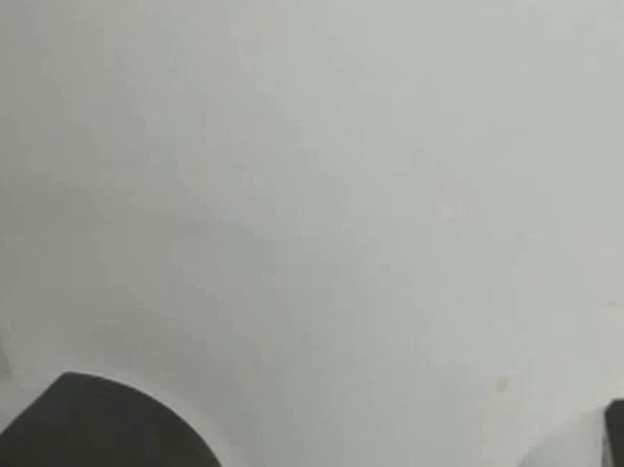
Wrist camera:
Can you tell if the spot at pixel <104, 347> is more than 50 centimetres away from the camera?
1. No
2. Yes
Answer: 1.
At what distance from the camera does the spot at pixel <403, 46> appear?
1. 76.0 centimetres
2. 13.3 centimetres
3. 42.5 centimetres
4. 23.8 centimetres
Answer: 4.
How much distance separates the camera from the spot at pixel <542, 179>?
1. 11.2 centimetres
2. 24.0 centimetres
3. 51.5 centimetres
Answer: 2.
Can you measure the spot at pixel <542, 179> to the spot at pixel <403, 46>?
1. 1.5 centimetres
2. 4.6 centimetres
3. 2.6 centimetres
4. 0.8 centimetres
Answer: 2.
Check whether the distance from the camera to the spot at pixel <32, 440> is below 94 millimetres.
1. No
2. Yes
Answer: 1.
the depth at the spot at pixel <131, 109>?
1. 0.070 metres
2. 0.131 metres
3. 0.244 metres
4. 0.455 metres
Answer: 3.
